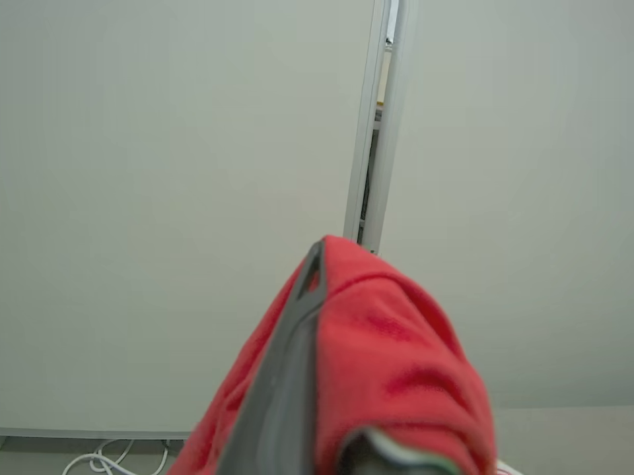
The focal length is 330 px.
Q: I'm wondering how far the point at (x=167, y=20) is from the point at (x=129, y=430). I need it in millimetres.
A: 778 mm
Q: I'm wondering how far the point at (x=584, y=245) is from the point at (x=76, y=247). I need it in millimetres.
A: 1033 mm
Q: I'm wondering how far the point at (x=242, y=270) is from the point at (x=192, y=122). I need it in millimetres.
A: 275 mm
